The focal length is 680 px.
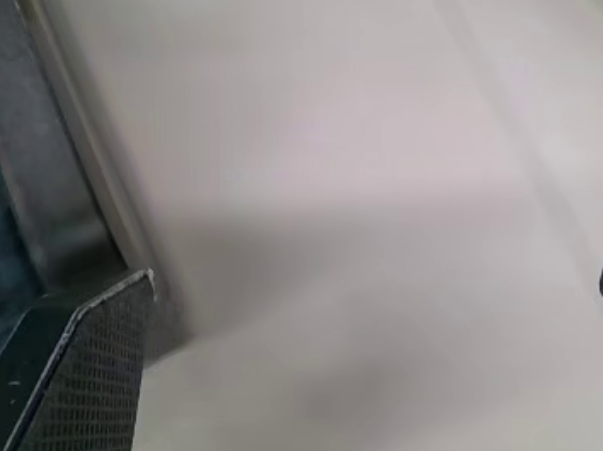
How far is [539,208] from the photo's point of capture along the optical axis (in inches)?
12.71

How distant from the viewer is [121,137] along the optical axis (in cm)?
24.0

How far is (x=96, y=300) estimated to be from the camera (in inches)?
3.11

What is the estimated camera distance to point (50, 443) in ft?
0.208

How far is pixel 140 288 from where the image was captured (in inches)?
3.97

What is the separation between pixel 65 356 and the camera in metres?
0.068

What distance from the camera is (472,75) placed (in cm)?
36.0
